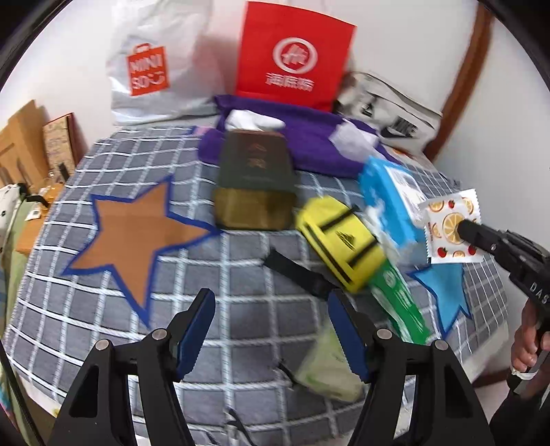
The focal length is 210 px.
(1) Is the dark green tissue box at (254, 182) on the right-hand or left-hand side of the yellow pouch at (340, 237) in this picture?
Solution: left
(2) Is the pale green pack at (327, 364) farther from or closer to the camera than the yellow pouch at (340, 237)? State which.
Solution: closer
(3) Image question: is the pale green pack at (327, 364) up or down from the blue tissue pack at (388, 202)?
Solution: down
